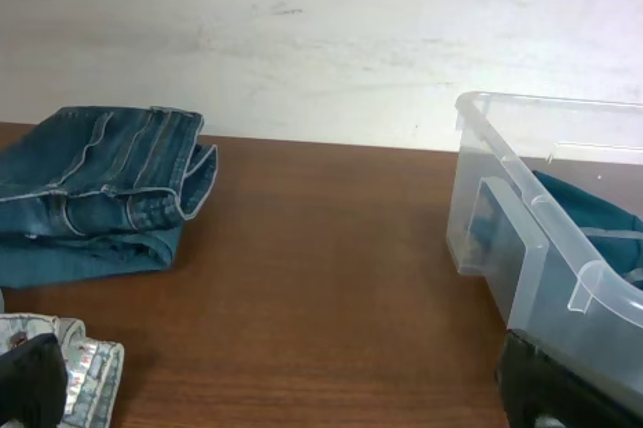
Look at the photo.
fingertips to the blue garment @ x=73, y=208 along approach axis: 9.3in.
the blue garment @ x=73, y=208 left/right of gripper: Left.
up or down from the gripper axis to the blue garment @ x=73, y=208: Down.
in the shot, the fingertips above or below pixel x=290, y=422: Above.
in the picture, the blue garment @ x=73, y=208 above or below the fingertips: Above.
